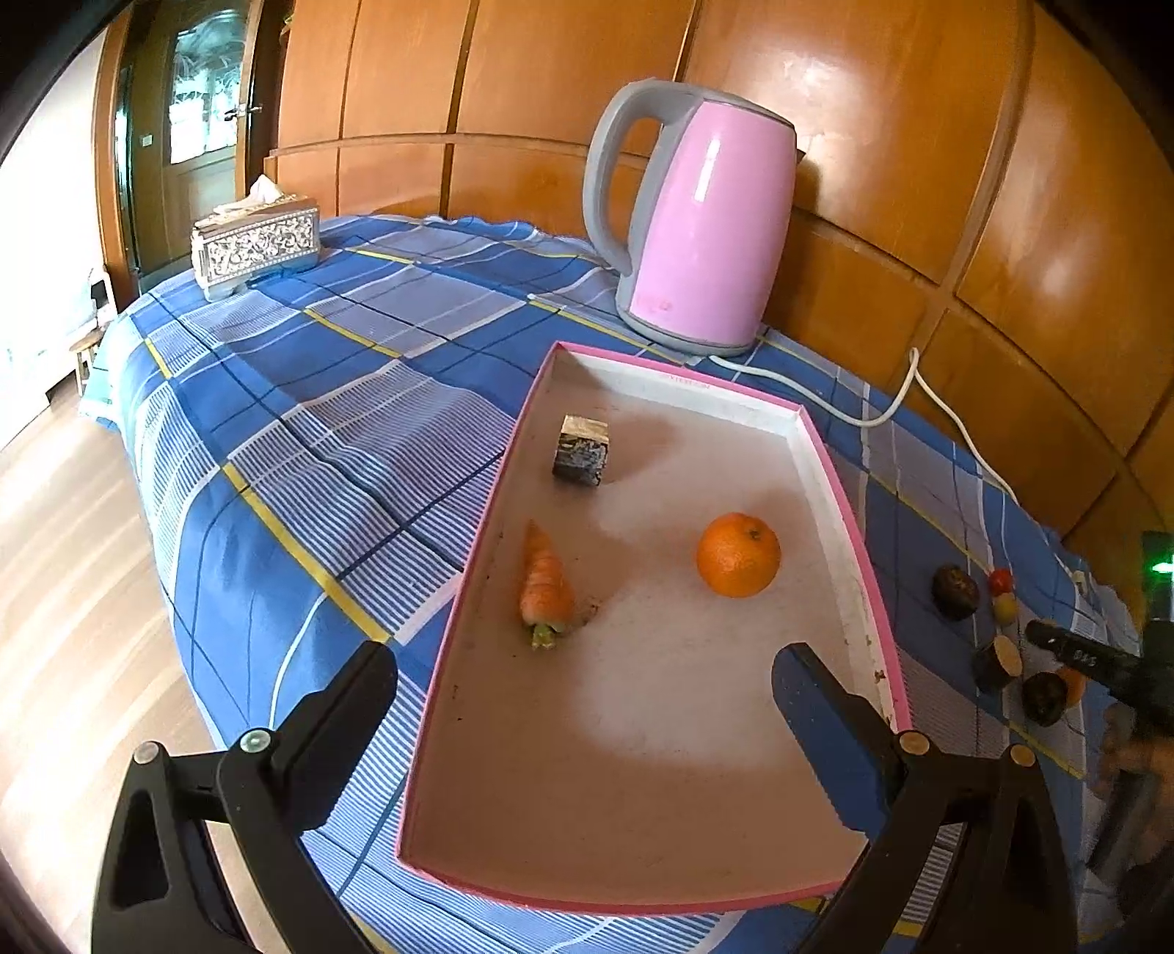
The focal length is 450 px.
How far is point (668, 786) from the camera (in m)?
0.140
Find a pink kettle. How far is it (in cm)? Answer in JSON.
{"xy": [698, 220], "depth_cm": 30.0}
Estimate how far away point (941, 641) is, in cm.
21.3
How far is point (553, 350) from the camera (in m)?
0.280
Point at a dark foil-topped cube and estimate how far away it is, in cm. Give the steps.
Location: (582, 451)
Opposite edges: (575, 483), (589, 418)
Size in the image = √((589 - 575)² + (483 - 418)²) = 66 px
True size ≈ 3.4 cm
Depth = focal length × true size / size in the image = 450 × 3.4 / 66 = 23.2 cm
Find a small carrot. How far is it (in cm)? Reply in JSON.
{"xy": [545, 584], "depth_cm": 17.0}
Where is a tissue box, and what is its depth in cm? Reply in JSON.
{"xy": [254, 246], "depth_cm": 35.8}
